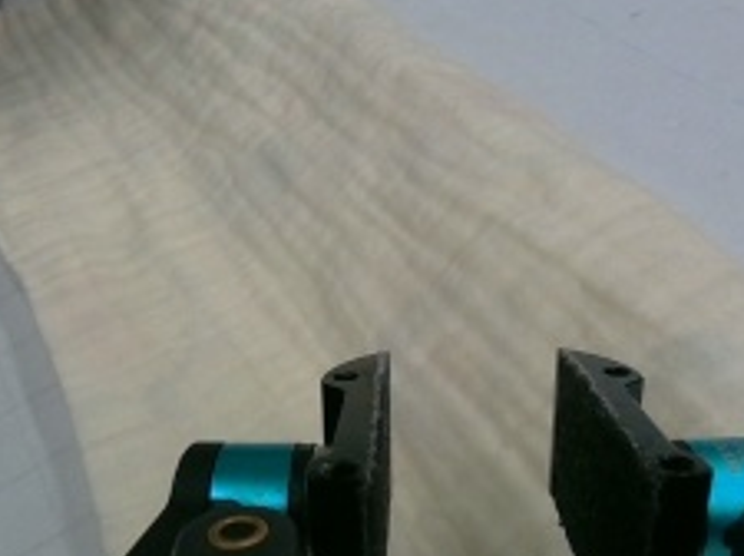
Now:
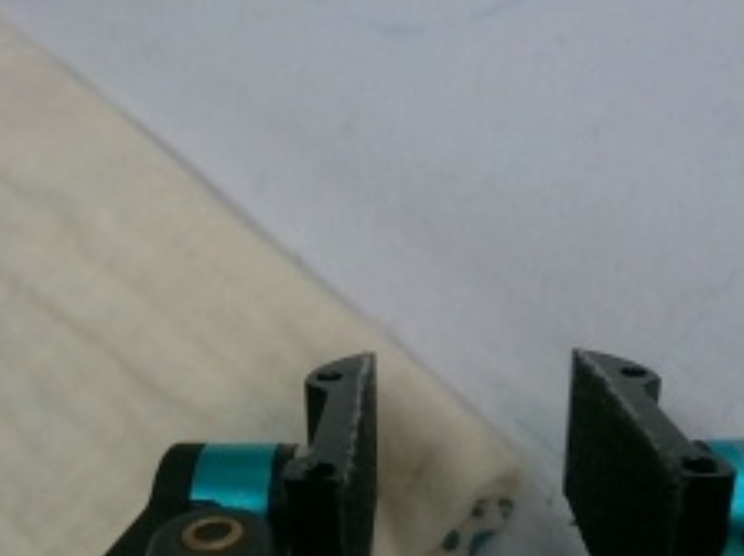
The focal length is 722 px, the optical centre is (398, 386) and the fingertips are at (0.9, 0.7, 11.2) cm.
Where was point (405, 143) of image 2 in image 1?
out of view
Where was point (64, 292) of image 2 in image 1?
[534, 228]
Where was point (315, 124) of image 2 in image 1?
[697, 166]
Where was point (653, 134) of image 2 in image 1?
out of view
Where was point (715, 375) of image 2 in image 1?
out of view
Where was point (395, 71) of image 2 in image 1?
out of view
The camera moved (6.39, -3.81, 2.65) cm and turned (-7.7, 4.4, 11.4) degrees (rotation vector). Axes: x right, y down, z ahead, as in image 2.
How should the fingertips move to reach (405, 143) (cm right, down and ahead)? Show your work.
Same point in image 1: out of view, so can't triangulate
Estimated depth ≈ 14.8 cm
Right of the camera = (x − centre x) × depth ÷ focal length = (405 − 398) × 14.8 ÷ 722 = 0.1 cm
Down from the camera = (y − centre y) × depth ÷ focal length = (143 − 386) × 14.8 ÷ 722 = -5.0 cm
Offset = (right, down, depth) − fingertips = (0.1, -5.0, 14.8) − (0.9, 0.7, 11.2) = (-0.8, -5.7, 3.6) cm
Would the fingertips close on that exact spot? no
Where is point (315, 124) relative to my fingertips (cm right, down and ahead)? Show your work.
Same point in image 1: (697, 166)
Lens distortion: small
With the camera's turn undone = (697, 166) rotated by (7.7, -4.4, -11.4) degrees = (589, 11)
Disparity in x = 589 − 315 = 274 px
Pixels from centre = 589 − 398 = 191 px
Depth = (focal length × move right − pixels from centre × move ahead) ÷ disparity = (722 × 6.39 − 191 × 2.65) ÷ 274 = (4613.58 − 506.15) ÷ 274 = 4107.43 ÷ 274 = 15.0 cm
Right of the camera = (x − centre x) × depth ÷ focal length = (315 − 398) × 15.0 ÷ 722 = -1.7 cm
Down from the camera = (y − centre y) × depth ÷ focal length = (124 − 386) × 15.0 ÷ 722 = -5.4 cm
Offset = (right, down, depth) − fingertips = (-1.7, -5.4, 15.0) − (0.9, 0.7, 11.2) = (-2.6, -6.1, 3.8) cm
Would the fingertips close on that exact spot? no
